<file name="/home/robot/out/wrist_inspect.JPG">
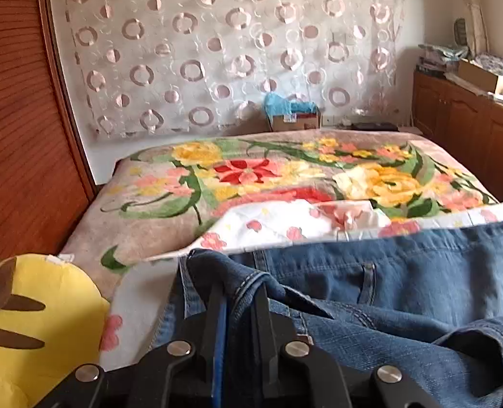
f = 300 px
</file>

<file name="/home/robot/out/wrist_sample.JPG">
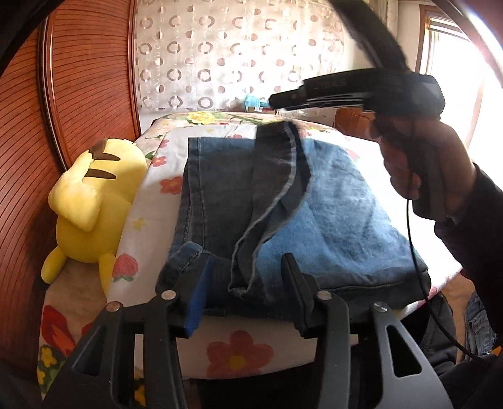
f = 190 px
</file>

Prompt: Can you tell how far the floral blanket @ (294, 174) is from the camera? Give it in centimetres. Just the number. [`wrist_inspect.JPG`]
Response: 103.2

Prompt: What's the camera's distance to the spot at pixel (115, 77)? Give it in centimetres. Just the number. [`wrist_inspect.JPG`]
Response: 166.7

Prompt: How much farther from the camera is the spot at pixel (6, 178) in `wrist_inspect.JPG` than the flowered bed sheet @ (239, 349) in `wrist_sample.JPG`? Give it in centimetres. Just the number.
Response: 43.7

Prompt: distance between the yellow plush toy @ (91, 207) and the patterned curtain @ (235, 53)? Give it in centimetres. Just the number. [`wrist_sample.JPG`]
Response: 197.5

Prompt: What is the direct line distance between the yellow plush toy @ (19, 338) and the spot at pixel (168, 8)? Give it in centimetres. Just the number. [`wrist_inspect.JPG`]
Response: 183.6

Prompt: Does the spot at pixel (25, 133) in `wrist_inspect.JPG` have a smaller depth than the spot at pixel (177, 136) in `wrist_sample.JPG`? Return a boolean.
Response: False

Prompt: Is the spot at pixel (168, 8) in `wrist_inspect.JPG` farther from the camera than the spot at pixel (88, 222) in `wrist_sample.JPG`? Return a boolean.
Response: True

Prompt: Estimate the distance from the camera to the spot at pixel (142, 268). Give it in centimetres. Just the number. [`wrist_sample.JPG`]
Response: 17.3

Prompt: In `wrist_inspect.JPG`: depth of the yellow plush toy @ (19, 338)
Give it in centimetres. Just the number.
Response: 29.0

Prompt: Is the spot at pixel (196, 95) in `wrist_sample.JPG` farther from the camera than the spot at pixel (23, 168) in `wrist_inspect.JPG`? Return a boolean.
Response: True

